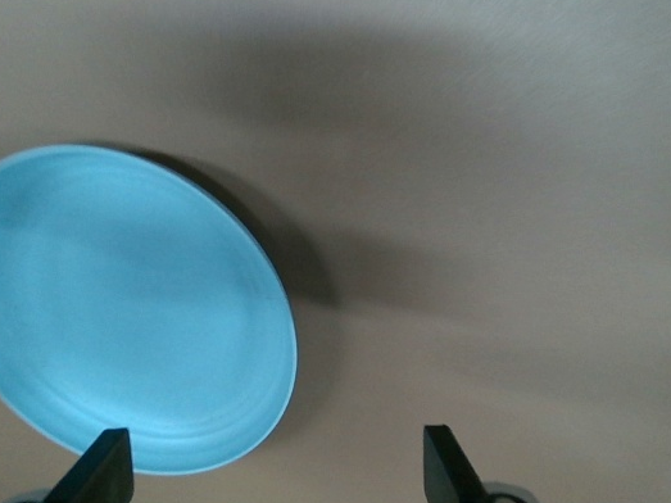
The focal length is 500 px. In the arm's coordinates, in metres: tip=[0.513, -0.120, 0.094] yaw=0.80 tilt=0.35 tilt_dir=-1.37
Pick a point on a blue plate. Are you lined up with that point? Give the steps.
Blue plate: at (113, 302)
Going straight down, the gripper lands at: (331, 286)
Gap right in the picture ≈ -0.126 m
Gap up in the picture ≈ -0.019 m
Picture right, in the arm's axes = (cos(yaw), sin(yaw)) = (cos(0.80), sin(0.80)) = (0.697, 0.717)
Picture up, in the arm's axes = (-sin(yaw), cos(yaw)) = (-0.717, 0.697)
Move = gap right · picture right + gap up · picture up = -0.126 · (0.697, 0.717) + (-0.019) · (-0.717, 0.697) = (-0.074, -0.104) m
Target = tip + move = (0.513, -0.120) + (-0.074, -0.104) = (0.439, -0.224) m
Distance to move = √((-0.074)² + (-0.104)²) = 0.128 m
Lined up (within 0.02 m)? 0.128 ≥ 0.02, so no
